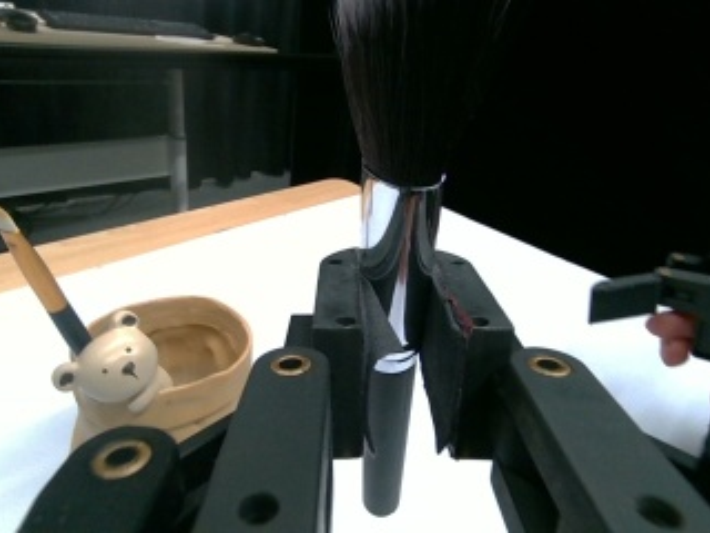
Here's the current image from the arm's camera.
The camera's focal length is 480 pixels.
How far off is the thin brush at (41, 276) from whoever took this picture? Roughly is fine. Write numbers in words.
Fifteen centimetres.
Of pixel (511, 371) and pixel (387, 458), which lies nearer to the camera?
Pixel (511, 371).
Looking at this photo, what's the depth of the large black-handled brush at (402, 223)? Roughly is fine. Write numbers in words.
Nine centimetres.
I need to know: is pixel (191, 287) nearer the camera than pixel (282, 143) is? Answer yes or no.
Yes.
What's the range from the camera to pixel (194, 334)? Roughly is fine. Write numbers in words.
Twenty-five centimetres.
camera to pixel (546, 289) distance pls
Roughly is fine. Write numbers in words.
Forty-six centimetres.
